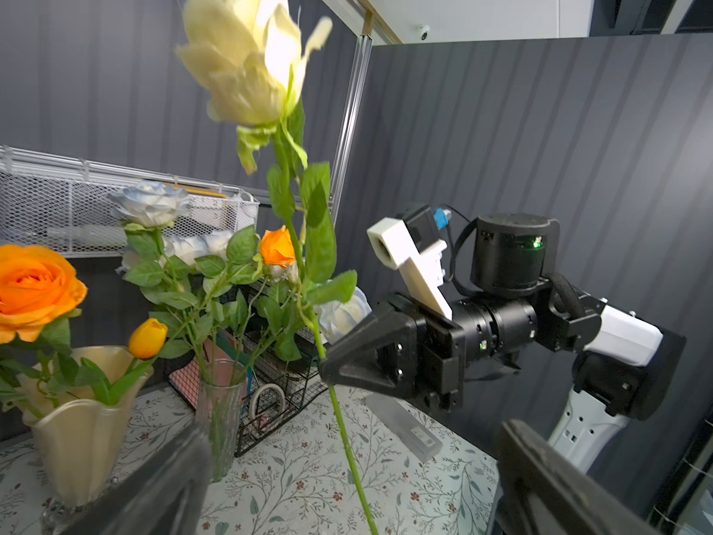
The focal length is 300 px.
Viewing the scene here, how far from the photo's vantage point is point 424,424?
2.662 feet

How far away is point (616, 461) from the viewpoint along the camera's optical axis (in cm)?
67.6

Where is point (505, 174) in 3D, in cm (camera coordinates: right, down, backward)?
(35.6, -20.9, -72.7)

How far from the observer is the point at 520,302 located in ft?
0.879

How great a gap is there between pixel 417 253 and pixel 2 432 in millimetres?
776

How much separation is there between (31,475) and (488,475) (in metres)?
0.854

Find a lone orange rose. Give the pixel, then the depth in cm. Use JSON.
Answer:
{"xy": [277, 245], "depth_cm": 45.6}

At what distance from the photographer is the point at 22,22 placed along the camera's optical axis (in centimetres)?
38.8

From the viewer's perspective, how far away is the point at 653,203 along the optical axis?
599 mm

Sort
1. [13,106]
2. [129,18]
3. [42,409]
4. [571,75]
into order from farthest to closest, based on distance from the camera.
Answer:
1. [571,75]
2. [129,18]
3. [13,106]
4. [42,409]

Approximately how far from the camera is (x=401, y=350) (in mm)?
228

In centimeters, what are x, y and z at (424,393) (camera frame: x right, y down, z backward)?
(5.1, 8.9, -22.7)

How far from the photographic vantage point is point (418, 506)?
1.919 feet

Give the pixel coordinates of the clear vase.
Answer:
(219,417)

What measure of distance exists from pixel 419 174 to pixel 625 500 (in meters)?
0.854

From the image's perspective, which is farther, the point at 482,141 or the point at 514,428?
the point at 482,141

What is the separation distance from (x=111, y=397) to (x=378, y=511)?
478 millimetres

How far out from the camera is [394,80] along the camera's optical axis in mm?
854

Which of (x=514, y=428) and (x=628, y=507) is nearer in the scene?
(x=514, y=428)
